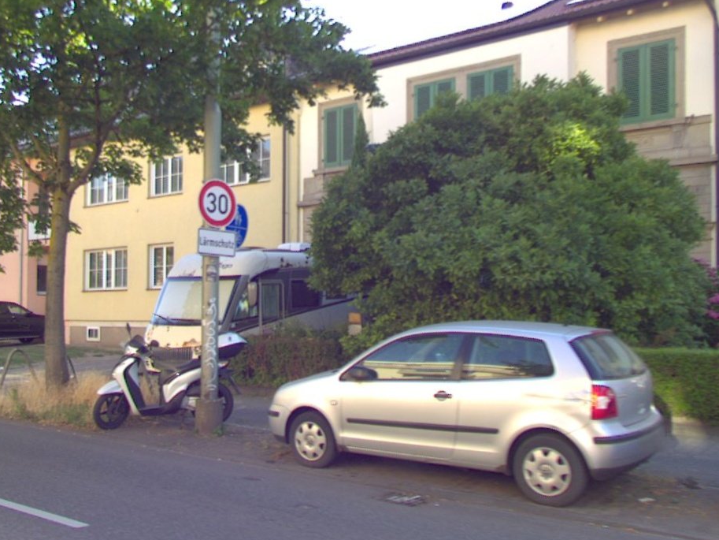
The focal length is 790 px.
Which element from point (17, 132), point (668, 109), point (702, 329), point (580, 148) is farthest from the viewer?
point (668, 109)

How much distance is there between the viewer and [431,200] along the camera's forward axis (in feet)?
41.8

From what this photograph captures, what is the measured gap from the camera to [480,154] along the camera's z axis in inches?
490

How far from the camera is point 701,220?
549 inches

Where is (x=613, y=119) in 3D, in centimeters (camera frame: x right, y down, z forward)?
(371, -215, 1230)

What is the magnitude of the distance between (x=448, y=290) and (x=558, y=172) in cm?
257

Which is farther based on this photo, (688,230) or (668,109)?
(668,109)

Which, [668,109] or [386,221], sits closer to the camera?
[386,221]

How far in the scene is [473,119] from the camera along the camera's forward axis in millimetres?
12391

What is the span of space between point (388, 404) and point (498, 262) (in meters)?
3.89

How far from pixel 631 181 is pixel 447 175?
2505mm

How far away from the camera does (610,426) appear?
644 cm

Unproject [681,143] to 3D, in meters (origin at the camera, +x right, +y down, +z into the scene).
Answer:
(6.59, -2.53, 17.39)

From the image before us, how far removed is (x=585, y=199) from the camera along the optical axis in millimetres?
11243

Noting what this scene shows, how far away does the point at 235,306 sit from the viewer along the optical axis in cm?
1503

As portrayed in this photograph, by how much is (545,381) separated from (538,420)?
326mm

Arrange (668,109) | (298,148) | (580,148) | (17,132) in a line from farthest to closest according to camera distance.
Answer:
(298,148)
(668,109)
(580,148)
(17,132)

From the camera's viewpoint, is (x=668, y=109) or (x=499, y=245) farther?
(x=668, y=109)

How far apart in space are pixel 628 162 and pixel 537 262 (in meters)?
3.23

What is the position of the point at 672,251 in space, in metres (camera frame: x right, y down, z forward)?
(4.39, -0.24, 11.85)

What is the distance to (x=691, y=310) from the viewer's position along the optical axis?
11638 millimetres

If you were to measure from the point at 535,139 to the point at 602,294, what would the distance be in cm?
245

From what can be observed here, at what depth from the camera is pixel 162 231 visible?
85.3 ft
